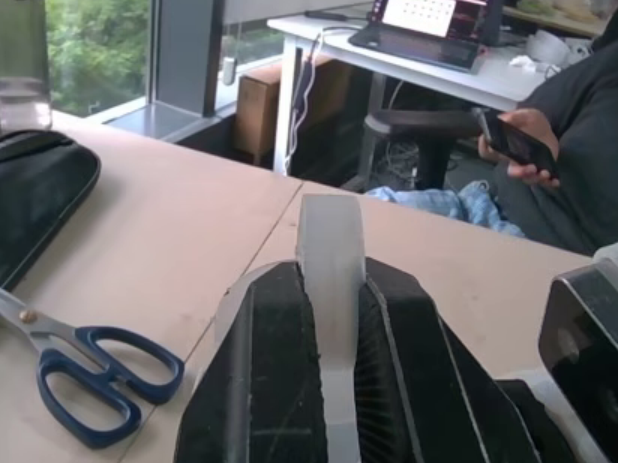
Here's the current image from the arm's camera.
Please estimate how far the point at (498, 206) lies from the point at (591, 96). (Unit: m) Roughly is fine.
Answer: 0.22 meters.
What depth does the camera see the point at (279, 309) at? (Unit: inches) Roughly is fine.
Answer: 3 inches.
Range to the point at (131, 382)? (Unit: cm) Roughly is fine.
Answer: 35 centimeters.
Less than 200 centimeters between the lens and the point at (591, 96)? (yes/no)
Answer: Yes.
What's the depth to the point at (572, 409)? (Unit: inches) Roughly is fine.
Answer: 6 inches.
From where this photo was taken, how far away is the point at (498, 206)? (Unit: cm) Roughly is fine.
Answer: 100 centimeters.
